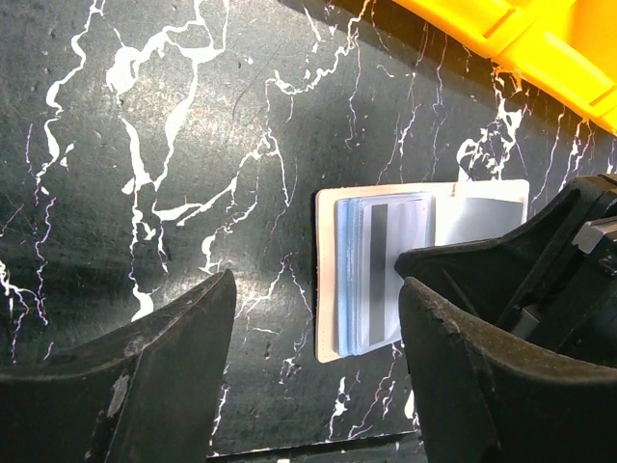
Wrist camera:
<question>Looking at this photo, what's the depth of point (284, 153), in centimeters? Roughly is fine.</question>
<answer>22 centimeters.</answer>
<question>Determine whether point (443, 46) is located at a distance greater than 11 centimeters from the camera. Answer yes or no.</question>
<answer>yes</answer>
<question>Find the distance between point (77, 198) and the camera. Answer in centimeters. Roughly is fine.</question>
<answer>Estimated at 18 centimeters.</answer>
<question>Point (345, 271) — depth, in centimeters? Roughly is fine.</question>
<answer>Around 24 centimeters.</answer>
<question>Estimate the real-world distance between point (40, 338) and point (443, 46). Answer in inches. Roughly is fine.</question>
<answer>About 11 inches.</answer>
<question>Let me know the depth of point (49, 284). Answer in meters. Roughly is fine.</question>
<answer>That's 0.18 meters.</answer>
